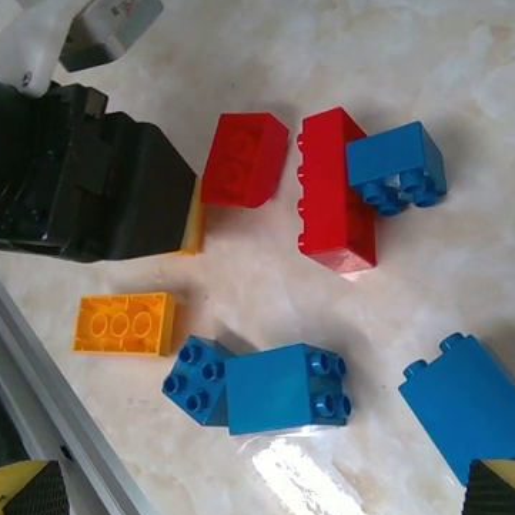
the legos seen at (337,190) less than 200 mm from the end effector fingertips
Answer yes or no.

yes

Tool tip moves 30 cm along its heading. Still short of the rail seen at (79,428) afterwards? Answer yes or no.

no

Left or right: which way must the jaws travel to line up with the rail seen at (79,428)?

left

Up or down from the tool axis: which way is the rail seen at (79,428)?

down

